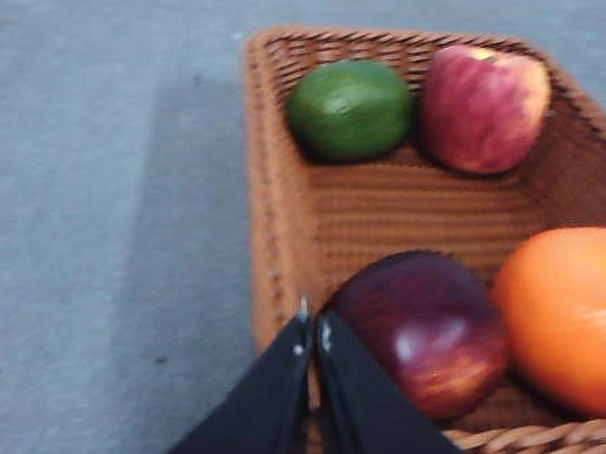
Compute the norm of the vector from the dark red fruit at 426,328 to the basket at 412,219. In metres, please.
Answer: 0.137 metres.
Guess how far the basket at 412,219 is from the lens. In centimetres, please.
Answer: 33.8 centimetres.
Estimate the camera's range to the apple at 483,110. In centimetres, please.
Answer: 33.5 centimetres.
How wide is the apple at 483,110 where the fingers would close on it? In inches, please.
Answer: 2.7 inches.
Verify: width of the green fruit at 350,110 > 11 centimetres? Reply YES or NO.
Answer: NO.
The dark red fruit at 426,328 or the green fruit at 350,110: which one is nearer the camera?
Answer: The dark red fruit.
